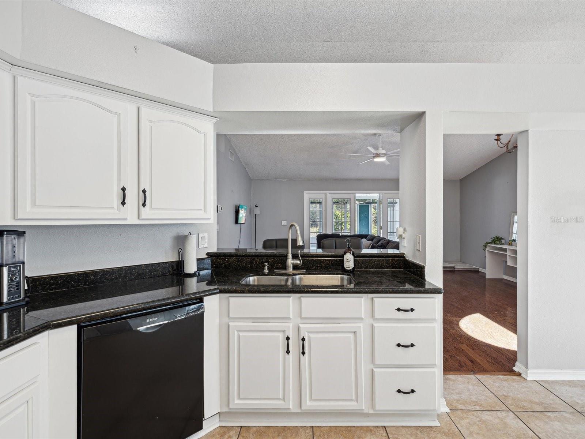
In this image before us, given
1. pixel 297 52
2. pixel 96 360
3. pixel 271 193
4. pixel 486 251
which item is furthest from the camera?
pixel 271 193

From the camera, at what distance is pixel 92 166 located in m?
1.82

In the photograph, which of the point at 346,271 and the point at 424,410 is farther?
the point at 346,271

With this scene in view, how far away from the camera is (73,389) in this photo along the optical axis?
148cm

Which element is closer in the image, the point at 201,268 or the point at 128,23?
the point at 128,23

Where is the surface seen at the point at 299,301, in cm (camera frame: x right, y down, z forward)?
(4, 51, 206)

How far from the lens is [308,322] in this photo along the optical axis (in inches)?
81.0

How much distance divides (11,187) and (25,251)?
486mm

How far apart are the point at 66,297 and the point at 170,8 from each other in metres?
1.81

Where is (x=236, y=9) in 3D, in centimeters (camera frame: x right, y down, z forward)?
(-35, -130, 205)

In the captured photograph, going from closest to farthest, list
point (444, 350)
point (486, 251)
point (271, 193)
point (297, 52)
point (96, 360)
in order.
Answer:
point (96, 360) < point (297, 52) < point (444, 350) < point (486, 251) < point (271, 193)

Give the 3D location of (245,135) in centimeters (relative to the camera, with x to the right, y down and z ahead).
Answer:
(-91, -163, 641)

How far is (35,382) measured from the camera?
136 cm

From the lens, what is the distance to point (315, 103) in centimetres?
232

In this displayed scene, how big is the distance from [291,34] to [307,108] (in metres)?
0.52

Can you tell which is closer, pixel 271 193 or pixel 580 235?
pixel 580 235

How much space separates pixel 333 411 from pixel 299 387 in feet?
0.83

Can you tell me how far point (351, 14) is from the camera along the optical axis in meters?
2.09

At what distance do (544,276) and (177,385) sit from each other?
9.41 feet

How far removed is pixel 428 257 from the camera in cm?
234

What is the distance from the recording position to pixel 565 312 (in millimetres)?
2691

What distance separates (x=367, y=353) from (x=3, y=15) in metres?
2.58

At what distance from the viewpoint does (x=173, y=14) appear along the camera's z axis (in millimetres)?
2090
